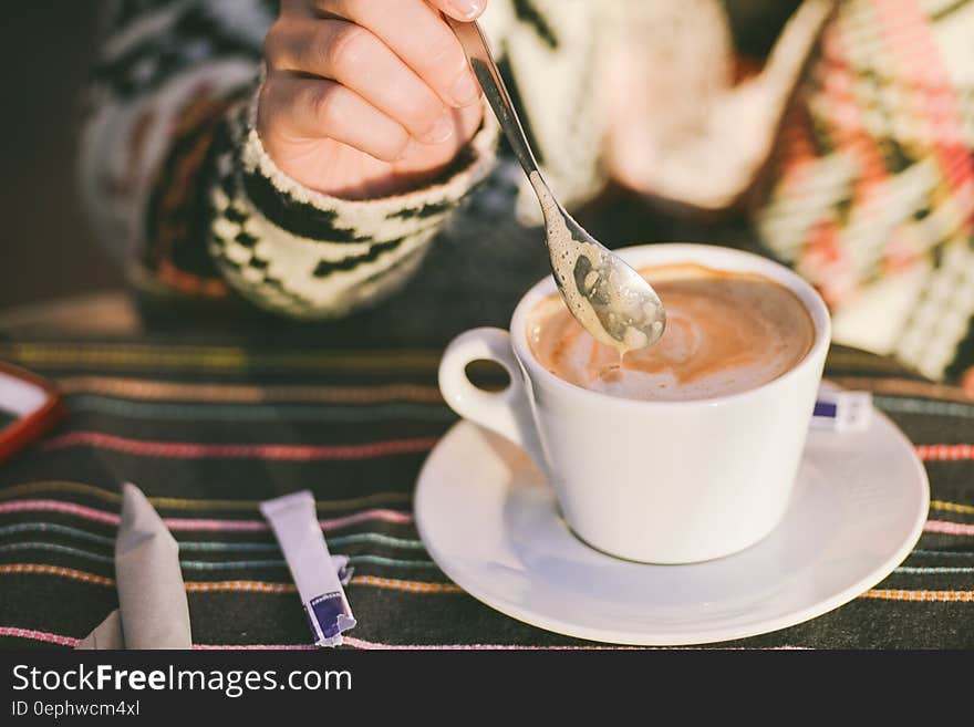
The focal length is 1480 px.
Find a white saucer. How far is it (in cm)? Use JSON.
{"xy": [672, 603], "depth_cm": 42.6}
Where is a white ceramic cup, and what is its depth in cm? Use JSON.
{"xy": [652, 444], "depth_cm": 42.0}
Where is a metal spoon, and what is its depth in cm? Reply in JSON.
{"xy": [566, 239], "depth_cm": 45.9}
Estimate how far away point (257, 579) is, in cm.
45.8
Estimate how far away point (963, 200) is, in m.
0.651
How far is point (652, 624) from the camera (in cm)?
41.5
